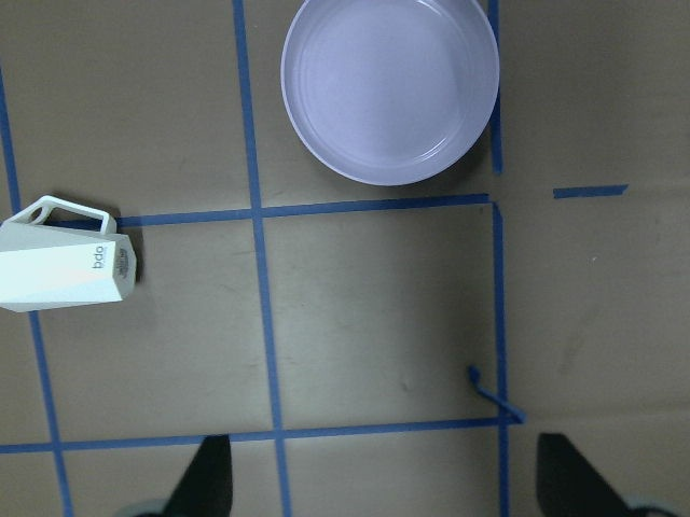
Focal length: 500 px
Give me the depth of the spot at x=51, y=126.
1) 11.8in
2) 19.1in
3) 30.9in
2
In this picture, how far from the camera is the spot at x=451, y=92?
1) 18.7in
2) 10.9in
1
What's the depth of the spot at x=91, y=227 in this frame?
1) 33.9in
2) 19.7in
2
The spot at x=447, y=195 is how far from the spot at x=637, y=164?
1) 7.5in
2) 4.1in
1
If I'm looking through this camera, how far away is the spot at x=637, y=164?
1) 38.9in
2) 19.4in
2
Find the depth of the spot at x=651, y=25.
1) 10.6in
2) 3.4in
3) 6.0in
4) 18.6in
4
